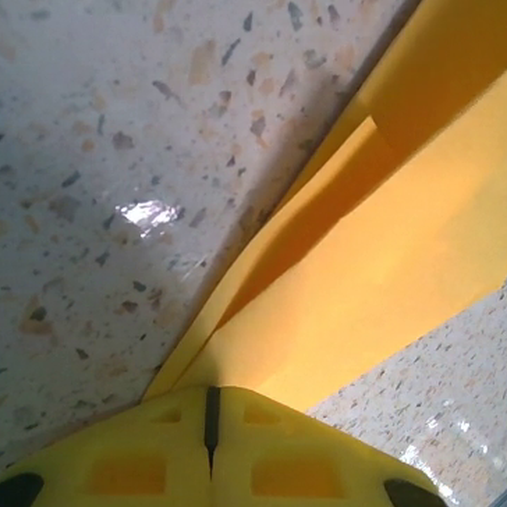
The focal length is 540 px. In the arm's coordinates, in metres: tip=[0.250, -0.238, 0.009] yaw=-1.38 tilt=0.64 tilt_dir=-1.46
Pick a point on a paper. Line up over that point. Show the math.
Paper: at (428, 219)
Going straight down, the gripper lands at: (203, 406)
Error right in the image ≈ 0.055 m
Error up in the image ≈ 0.020 m
Image right, in the arm's axes = (cos(yaw), sin(yaw)) = (cos(-1.38), sin(-1.38)) = (0.190, -0.982)
Image up, in the arm's axes = (-sin(yaw), cos(yaw)) = (0.982, 0.190)
Move = error right × image right + error up × image up = 0.055 × (0.190, -0.982) + 0.020 × (0.982, 0.190) = (0.030, -0.050) m
Target = tip + move = (0.250, -0.238) + (0.030, -0.050) = (0.280, -0.288) m
Distance to move = √(0.030² + (-0.050)²) = 0.058 m
Lined up already (within 0.02 m)? 0.058 ≥ 0.02, so no
